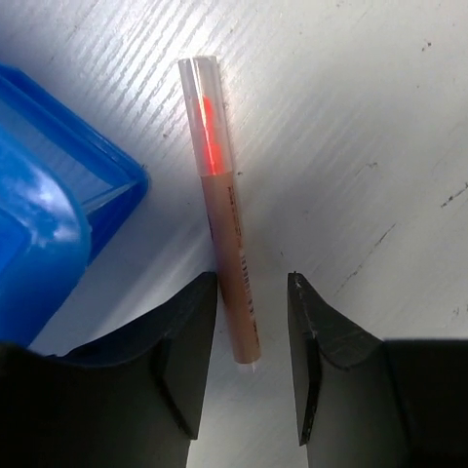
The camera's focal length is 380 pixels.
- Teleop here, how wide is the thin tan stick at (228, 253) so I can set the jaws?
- 1.2 cm
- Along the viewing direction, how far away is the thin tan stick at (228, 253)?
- 14.3 cm
